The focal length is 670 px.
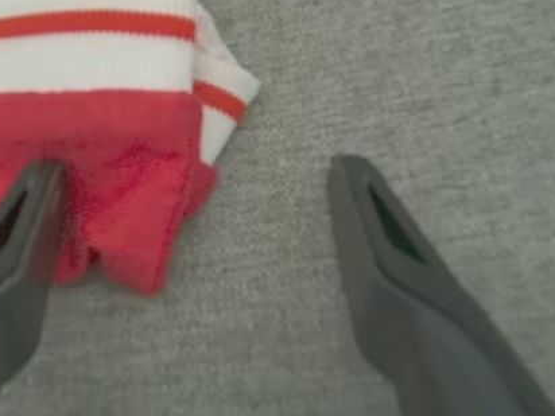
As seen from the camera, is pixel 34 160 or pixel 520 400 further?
pixel 34 160

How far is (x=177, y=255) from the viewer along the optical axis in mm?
103

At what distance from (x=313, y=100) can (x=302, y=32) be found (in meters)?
0.014

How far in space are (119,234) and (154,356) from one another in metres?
0.018

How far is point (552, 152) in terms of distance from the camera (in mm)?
106

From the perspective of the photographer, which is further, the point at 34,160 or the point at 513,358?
the point at 34,160

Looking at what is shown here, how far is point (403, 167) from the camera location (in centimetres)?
10.6

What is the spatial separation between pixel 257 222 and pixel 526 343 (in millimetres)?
39

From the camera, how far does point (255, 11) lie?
11.8 centimetres

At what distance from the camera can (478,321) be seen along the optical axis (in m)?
0.082

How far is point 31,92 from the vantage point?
98 mm

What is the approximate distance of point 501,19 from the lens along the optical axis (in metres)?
0.115

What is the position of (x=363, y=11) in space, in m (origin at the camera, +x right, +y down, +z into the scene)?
(0.015, -0.035, 0.117)

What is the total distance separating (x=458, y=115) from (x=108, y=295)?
2.41 inches

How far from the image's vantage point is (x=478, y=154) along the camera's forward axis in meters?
0.107

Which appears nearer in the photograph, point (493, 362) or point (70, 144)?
point (493, 362)

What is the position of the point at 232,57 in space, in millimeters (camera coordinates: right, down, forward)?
(-7, -25, 109)

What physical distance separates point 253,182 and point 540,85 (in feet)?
0.156

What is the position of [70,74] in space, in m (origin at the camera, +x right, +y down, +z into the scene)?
(-0.031, -0.020, 0.097)

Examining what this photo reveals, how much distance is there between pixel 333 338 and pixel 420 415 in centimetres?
2.0

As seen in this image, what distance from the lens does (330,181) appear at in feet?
0.344
